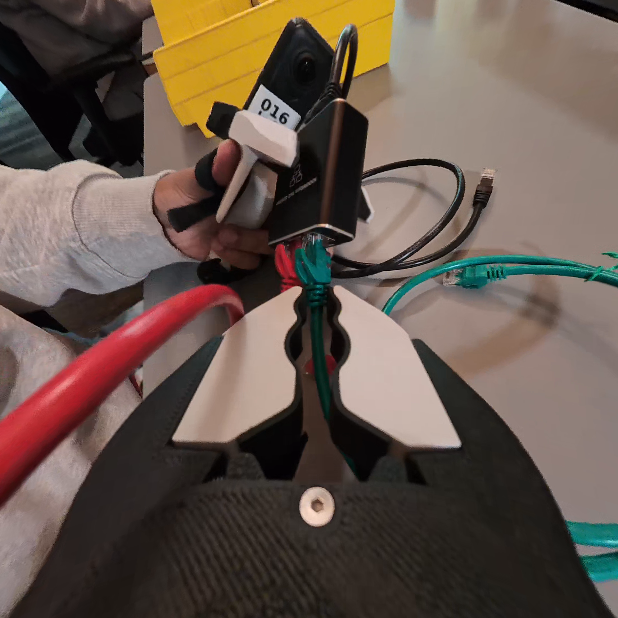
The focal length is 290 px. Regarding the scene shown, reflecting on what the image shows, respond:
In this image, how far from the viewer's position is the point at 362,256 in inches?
9.72

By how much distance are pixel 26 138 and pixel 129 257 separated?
351.8cm

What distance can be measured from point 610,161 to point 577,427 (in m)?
0.226

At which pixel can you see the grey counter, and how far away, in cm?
(534, 110), 27.7 cm

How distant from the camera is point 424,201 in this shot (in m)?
0.259

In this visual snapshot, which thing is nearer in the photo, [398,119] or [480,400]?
[480,400]

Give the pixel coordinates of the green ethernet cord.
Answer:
[319,353]

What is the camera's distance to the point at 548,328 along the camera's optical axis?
0.605ft

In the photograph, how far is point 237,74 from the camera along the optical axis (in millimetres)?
339

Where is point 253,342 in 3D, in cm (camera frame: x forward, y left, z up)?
(9.4, 1.8, -1.1)

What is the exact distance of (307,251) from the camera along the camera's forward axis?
132mm

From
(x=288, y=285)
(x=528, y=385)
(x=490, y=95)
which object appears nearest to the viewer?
(x=288, y=285)

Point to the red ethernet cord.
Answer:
(85,383)

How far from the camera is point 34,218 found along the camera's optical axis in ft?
0.751

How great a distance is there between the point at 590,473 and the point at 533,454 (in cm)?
2.6

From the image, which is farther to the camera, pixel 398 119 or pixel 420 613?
pixel 398 119

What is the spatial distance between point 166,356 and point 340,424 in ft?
0.707

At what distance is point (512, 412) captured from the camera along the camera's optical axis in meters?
0.169

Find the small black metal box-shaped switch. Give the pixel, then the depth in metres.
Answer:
(319, 177), 0.121 metres

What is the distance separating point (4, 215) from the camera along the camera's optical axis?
230 mm

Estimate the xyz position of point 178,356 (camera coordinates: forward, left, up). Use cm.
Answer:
(24.4, 10.7, -3.9)
